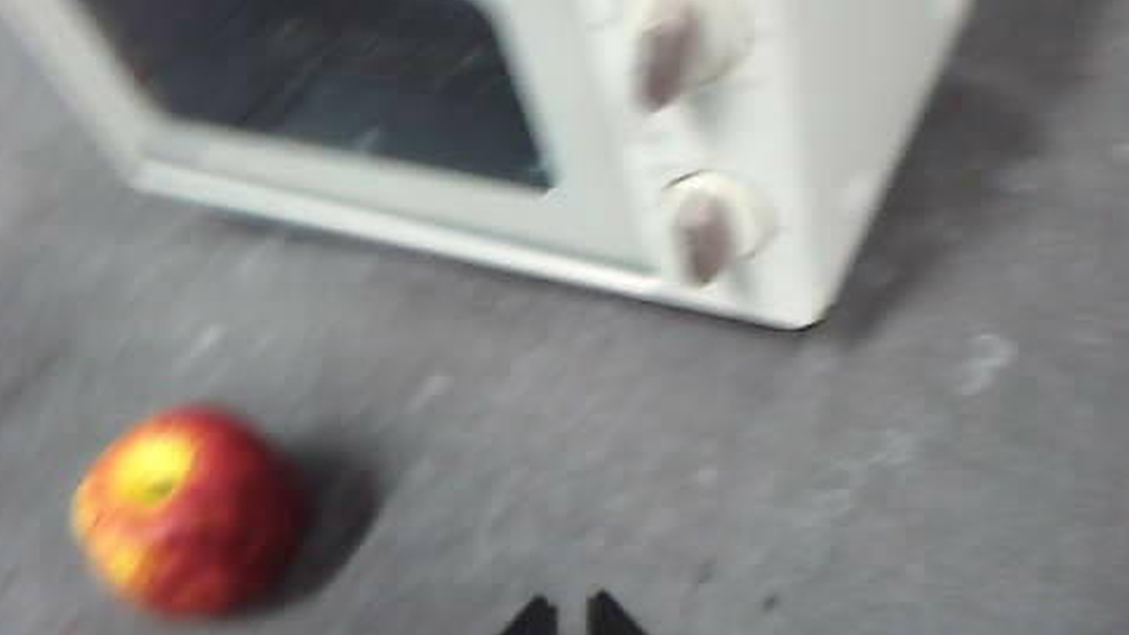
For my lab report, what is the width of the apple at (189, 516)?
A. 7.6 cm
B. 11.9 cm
A. 7.6 cm
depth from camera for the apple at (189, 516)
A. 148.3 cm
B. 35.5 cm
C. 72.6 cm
B. 35.5 cm
